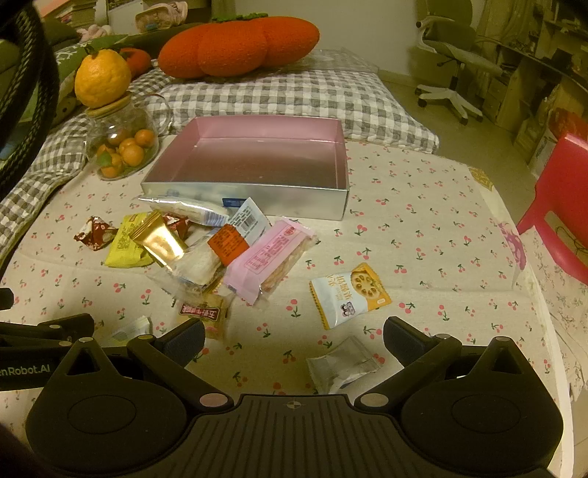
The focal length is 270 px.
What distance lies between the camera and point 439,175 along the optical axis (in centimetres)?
40.0

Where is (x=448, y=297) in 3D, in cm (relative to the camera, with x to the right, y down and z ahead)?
(16.3, 4.6, 25.6)

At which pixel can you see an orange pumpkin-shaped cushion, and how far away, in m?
[239, 46], 0.377 m

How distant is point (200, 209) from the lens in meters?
0.275

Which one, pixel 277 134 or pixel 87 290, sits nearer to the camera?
pixel 87 290

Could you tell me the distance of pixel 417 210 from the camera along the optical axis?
34.1 centimetres

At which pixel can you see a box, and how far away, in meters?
(257,191), 0.293 meters

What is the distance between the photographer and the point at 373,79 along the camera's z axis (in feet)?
1.764

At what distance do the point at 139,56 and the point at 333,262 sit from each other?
85.4 cm

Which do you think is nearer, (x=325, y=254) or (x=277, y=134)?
(x=325, y=254)

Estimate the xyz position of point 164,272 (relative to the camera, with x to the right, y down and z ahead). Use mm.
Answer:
(-138, 19, 266)

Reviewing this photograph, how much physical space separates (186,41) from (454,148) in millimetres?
1347

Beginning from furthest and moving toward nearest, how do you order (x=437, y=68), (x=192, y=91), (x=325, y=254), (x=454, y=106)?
(x=437, y=68)
(x=454, y=106)
(x=192, y=91)
(x=325, y=254)

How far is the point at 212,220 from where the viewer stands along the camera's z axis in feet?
0.918

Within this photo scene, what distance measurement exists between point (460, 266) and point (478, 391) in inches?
10.86

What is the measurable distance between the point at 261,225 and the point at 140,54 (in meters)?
0.789

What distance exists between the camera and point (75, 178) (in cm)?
35.8

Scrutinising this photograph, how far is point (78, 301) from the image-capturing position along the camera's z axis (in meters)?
0.238

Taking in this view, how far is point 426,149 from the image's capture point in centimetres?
45.7
